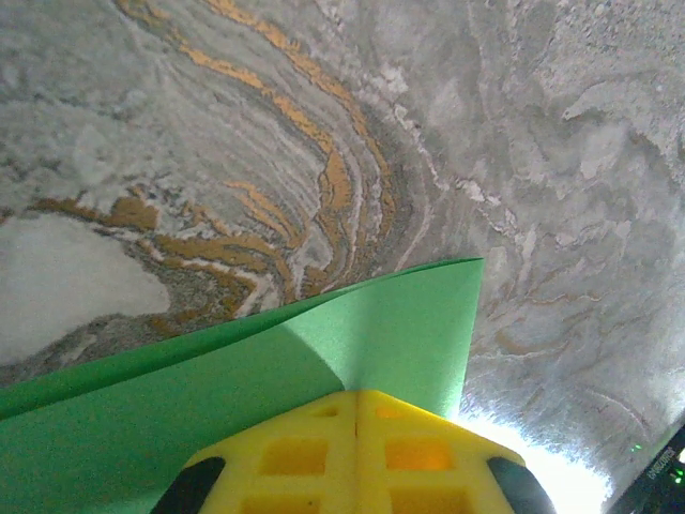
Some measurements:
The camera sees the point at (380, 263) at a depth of 8 cm.
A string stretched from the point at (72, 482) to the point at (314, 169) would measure 6 cm.
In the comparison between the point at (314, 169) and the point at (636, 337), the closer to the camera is the point at (314, 169).
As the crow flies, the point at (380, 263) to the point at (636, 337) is 18 cm.
